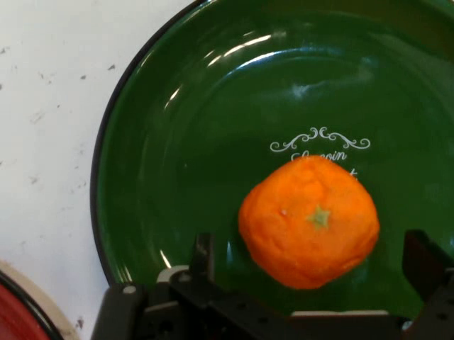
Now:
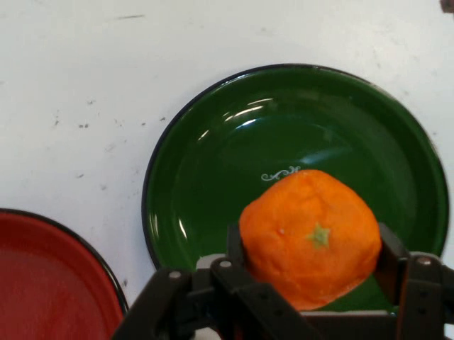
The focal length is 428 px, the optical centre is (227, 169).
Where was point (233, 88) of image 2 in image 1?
[216, 11]
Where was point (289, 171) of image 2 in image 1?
[311, 136]
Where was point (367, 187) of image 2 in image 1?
[433, 151]
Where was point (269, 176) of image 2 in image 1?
[282, 145]
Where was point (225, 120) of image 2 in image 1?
[209, 65]
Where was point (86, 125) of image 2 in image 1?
[1, 86]
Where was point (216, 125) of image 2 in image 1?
[195, 73]
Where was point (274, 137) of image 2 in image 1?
[285, 83]
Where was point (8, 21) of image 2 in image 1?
out of view
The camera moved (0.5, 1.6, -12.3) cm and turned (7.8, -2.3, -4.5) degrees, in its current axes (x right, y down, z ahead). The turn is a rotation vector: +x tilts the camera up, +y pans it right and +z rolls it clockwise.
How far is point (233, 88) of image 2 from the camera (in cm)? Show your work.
In image 1: (216, 11)
Lens distortion: small
Corrected for the turn = (216, 11) rotated by (-7.8, 2.3, 4.5) degrees = (243, 75)
Shift in y = 75 - 88 = -13 px
Pixels from centre = 75 - 169 = -94 px
Depth = (focal length * move down - pixels from centre * move ahead) / shift = (428 * 1.6 - (-94) * (-12.3)) / (-13) = (684.8 - 1156.2) / (-13) = -471.4 / (-13) = 36.3 cm
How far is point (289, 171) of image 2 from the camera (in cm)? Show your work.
In image 1: (311, 136)
Lens distortion: small
Corrected for the turn = (311, 136) rotated by (-7.8, 2.3, 4.5) degrees = (329, 202)
Shift in x = 329 - 289 = 40 px
Pixels from centre = 329 - 227 = 102 px
Depth = (focal length * move right - pixels from centre * move ahead) / shift = (428 * 0.5 - 102 * (-12.3)) / 40 = (214 - (-1254.6)) / 40 = 1468.6 / 40 = 36.7 cm
